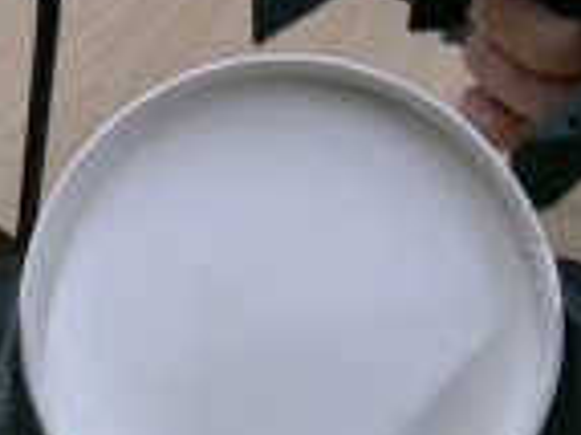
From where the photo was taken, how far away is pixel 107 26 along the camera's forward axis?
0.45m

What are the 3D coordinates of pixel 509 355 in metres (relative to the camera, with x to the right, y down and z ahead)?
(0.021, 0.013, 0.086)

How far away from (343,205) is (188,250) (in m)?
0.02

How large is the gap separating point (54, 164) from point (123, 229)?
28.3cm

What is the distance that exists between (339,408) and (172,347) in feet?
0.06

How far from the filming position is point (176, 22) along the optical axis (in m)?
0.47

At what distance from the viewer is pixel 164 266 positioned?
0.282ft

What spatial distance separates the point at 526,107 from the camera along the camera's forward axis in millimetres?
283

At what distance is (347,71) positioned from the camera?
0.287ft

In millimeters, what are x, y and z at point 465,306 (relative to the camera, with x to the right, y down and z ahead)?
(17, 9, 87)

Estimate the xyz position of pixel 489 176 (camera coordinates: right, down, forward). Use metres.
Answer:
(0.019, -0.004, 0.089)

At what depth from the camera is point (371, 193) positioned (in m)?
0.09

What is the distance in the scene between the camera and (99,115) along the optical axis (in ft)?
1.28

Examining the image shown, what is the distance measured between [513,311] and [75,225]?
0.04 m

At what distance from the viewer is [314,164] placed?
0.290 feet

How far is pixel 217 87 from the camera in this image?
0.290ft
